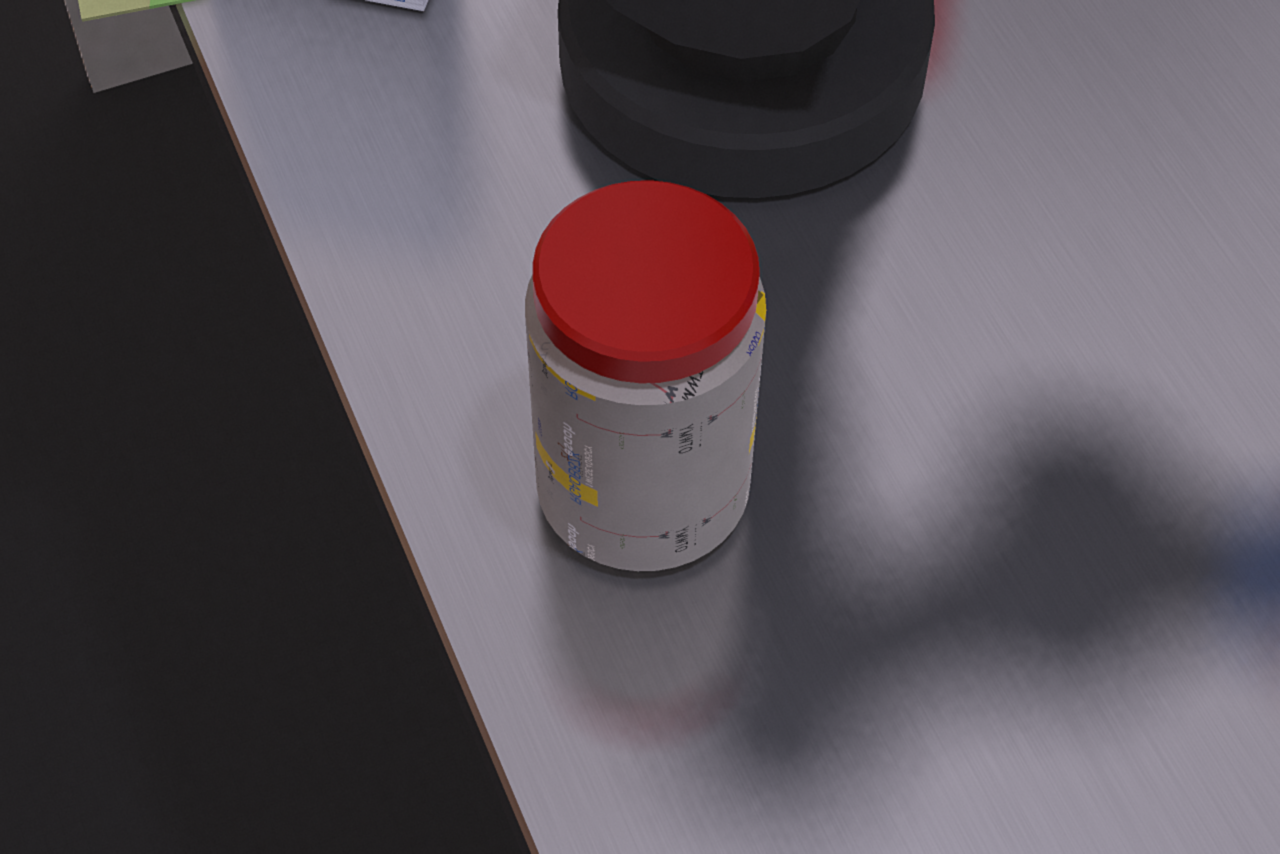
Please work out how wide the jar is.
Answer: 0.069 m
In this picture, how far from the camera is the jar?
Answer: 0.611 m
